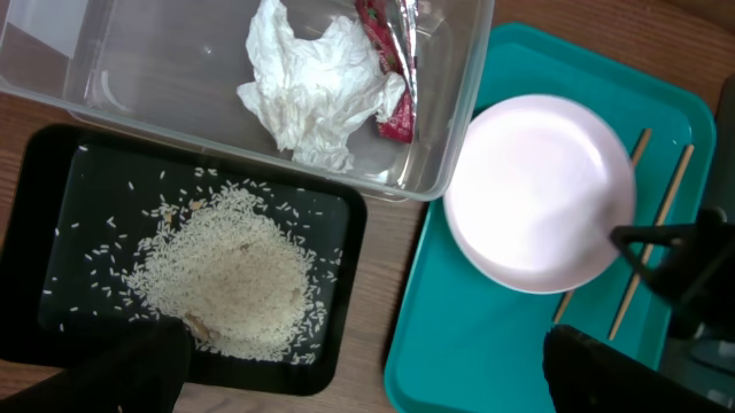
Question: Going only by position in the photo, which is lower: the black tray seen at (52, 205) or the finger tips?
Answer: The finger tips

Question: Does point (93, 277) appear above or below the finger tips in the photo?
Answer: Above

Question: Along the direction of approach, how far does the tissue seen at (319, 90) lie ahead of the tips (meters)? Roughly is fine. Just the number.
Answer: 0.27

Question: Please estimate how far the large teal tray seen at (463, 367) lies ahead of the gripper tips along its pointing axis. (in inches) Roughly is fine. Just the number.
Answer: 8

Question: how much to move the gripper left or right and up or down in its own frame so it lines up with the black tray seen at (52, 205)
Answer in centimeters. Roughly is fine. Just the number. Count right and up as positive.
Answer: (-27, -6)

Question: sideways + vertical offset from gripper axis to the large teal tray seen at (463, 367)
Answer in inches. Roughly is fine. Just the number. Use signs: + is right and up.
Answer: (+4, -10)

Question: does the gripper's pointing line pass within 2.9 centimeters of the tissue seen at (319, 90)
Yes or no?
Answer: No

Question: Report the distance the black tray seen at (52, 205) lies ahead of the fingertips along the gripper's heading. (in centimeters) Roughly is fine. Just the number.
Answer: 21

